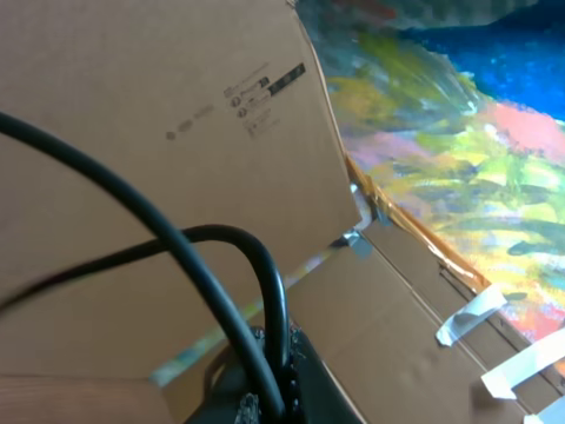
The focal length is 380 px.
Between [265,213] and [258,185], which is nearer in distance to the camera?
[258,185]

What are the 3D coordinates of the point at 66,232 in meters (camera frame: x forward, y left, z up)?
(0.536, 0.305, -0.029)

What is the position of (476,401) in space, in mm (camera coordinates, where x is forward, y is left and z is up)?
(880, -449, -438)

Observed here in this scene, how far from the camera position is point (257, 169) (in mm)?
669

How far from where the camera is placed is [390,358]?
96.8 centimetres

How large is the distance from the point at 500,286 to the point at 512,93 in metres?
0.605

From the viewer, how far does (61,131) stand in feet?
1.421

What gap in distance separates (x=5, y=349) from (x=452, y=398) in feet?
3.046

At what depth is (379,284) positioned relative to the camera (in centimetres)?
104.9

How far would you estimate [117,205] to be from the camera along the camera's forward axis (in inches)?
21.79

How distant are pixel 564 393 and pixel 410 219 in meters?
0.526

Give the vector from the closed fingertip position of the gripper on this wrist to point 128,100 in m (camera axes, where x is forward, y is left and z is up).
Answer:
(0.356, 0.181, 0.166)

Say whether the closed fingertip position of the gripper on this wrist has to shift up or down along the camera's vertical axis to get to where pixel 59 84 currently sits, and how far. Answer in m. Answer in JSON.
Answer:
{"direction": "up", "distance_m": 0.168}

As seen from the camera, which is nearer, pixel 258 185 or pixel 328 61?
pixel 258 185

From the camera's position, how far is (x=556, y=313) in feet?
2.968

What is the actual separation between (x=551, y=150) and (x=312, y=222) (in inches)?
28.56

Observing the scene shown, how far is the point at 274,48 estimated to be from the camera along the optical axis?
0.517 metres

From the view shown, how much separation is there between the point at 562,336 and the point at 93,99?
3.476 ft

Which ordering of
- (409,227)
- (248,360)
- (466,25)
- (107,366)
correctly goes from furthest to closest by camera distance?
(466,25)
(409,227)
(107,366)
(248,360)

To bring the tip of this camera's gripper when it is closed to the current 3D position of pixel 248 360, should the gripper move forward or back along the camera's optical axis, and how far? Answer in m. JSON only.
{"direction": "back", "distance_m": 0.021}

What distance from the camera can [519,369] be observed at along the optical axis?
34.57 inches

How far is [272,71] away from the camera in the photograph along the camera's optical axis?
1.775ft

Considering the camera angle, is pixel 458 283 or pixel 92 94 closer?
pixel 92 94

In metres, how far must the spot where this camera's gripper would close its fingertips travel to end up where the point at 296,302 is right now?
1.026

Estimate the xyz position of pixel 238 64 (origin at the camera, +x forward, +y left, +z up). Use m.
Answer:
(0.502, 0.058, 0.194)

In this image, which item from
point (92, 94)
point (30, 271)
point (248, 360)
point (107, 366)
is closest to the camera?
point (248, 360)
